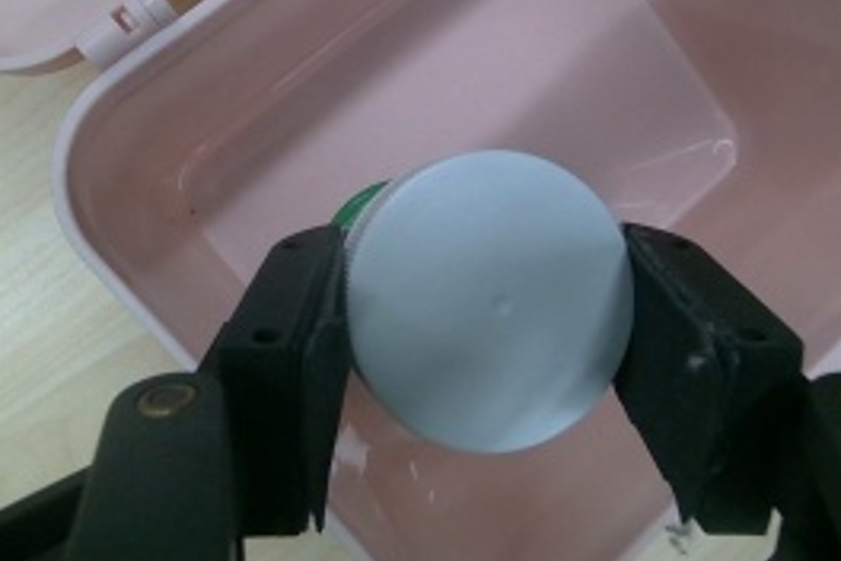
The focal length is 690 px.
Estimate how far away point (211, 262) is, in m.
0.260
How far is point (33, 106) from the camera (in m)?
0.253
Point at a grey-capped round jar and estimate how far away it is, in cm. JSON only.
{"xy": [488, 301], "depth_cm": 9.2}
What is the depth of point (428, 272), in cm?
9.1
